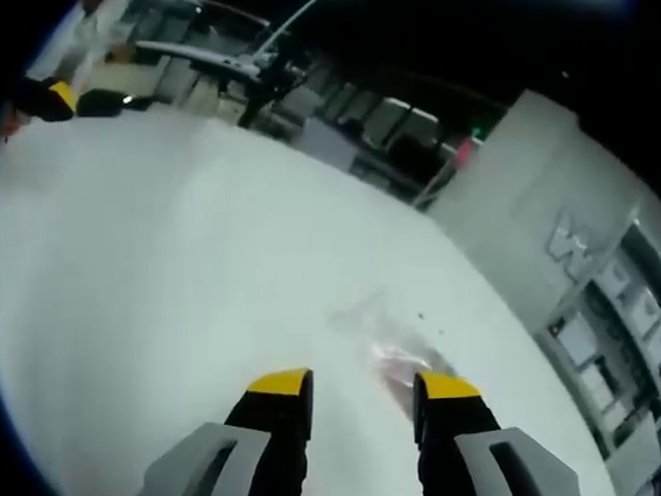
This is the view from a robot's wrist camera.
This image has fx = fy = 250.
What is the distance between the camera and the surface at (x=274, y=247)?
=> 23.3 cm
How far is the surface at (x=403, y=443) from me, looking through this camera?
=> 12.8 cm
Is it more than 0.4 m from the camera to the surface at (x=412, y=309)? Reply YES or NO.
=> NO
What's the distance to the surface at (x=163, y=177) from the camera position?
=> 21.0 cm
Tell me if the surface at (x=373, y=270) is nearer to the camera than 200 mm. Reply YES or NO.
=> NO
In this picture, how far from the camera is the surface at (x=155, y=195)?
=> 18.5 cm
